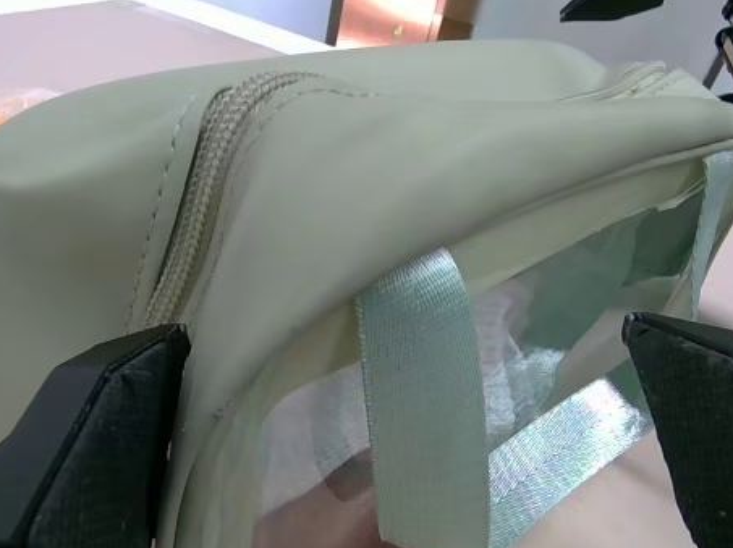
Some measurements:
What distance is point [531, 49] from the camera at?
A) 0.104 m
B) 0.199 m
B

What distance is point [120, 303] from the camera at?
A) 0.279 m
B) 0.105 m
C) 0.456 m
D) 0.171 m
B

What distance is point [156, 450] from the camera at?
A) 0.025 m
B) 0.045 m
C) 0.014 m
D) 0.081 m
D

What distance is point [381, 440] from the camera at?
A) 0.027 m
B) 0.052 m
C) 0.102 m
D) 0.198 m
C

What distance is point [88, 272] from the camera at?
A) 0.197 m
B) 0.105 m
B

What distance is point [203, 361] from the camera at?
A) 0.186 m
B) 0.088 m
B

